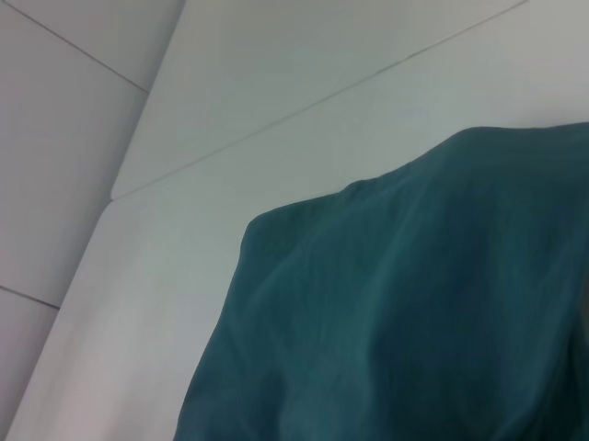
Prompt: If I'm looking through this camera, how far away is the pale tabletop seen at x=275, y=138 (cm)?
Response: 52.1 cm

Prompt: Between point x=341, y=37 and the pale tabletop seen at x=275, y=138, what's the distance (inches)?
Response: 4.3 in

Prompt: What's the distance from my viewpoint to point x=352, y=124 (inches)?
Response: 17.0 in

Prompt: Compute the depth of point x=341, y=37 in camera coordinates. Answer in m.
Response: 0.508 m

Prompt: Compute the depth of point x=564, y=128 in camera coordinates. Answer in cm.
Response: 27.5 cm

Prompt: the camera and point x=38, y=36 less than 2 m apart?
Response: yep

